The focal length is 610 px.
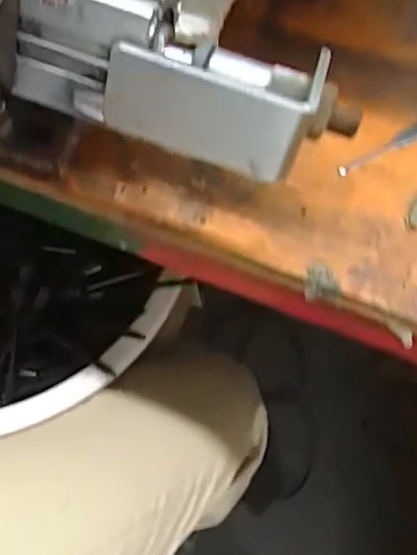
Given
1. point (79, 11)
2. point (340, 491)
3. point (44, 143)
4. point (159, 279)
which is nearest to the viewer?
point (79, 11)

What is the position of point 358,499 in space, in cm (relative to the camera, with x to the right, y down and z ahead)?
(21.3, 31.2, 93.1)

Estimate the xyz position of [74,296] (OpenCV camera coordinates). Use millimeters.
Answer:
(-104, 13, 472)

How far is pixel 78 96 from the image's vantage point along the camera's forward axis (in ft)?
0.782

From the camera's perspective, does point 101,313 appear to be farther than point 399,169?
Yes

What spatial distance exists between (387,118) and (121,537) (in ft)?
0.943

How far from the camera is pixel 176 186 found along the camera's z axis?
298 millimetres

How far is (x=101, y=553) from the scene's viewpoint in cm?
37.3

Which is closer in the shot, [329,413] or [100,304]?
[100,304]

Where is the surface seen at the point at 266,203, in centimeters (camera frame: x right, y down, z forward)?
(2.8, -3.8, 30.2)

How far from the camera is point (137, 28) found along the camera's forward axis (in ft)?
0.716

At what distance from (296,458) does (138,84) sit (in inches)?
32.32

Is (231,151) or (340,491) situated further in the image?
(340,491)

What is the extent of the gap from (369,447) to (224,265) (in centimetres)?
72.0

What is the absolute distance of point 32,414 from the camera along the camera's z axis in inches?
16.72

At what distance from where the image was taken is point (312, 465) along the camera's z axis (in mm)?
951

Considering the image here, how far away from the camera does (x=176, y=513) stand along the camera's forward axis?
1.403ft

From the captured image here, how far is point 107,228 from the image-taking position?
31.8 cm

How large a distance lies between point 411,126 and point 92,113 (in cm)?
17.7

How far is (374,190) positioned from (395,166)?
0.020 m

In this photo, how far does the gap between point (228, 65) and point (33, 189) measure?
0.121m

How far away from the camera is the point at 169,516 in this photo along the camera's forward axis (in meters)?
0.421

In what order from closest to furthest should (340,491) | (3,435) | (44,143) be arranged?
(44,143) < (3,435) < (340,491)
